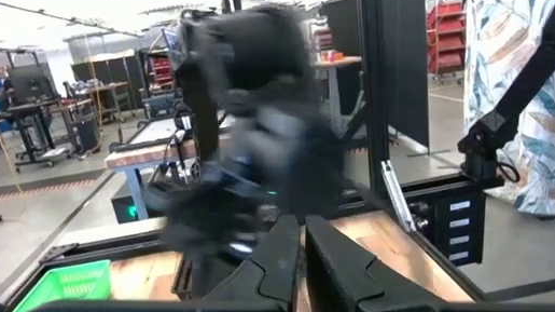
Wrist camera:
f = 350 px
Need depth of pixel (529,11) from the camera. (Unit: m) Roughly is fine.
2.05m
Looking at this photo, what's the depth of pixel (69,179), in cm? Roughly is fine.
443cm
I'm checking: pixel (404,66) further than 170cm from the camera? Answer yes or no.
yes
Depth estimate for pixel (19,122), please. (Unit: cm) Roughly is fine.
480cm
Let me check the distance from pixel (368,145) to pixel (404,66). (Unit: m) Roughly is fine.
3.18m
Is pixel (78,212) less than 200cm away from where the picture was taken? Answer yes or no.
no
